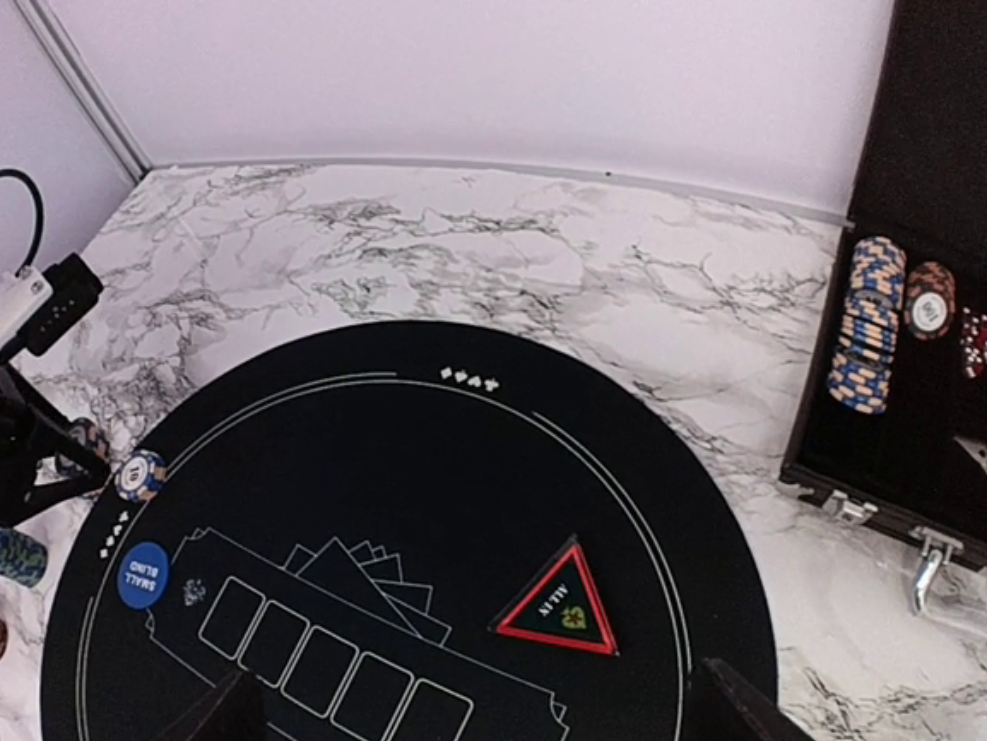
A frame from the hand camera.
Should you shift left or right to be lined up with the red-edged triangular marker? Going by the photo, right.
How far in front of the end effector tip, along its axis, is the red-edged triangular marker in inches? Approximately 6.2 inches.
